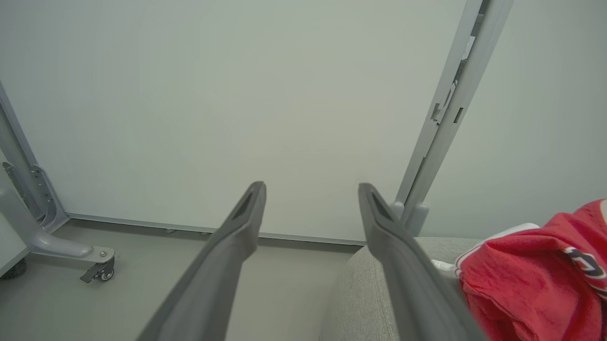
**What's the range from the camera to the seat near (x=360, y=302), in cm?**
30.3

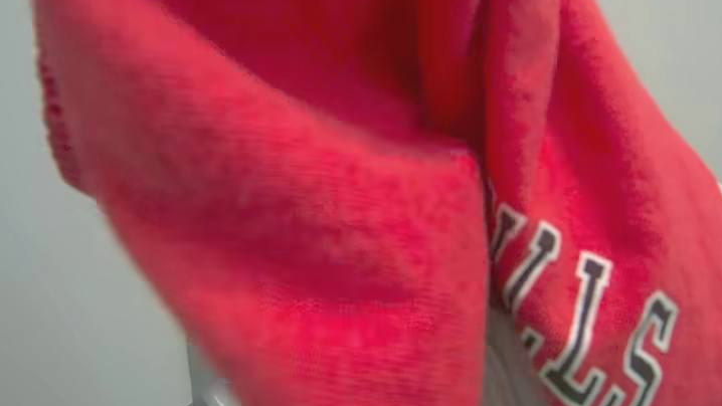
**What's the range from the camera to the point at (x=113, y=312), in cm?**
63.4

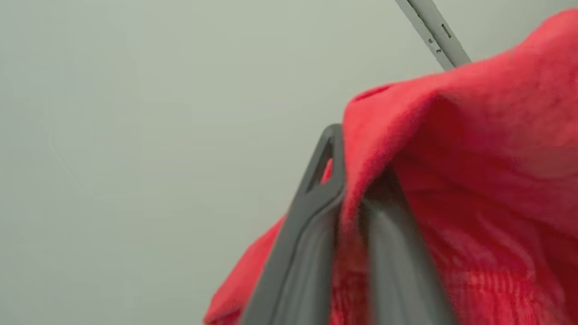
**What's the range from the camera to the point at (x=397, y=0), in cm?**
63.5

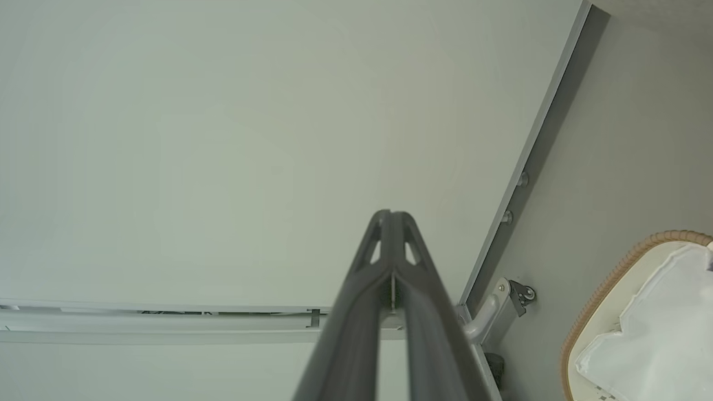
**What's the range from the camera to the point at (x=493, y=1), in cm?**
53.1

